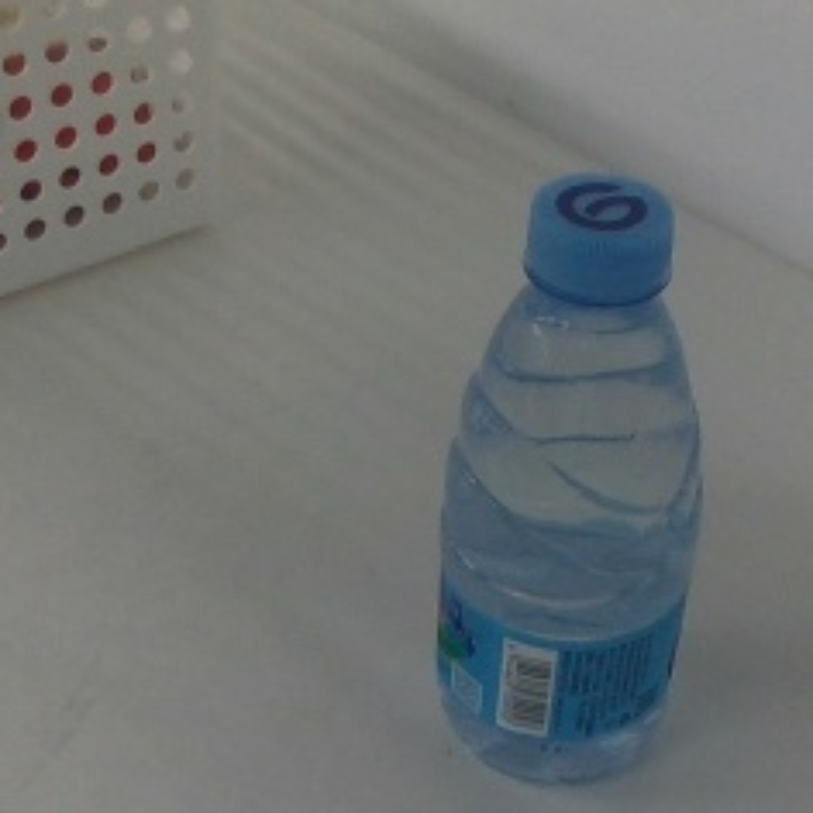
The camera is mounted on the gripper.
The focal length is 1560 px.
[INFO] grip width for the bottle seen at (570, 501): 6.1 centimeters
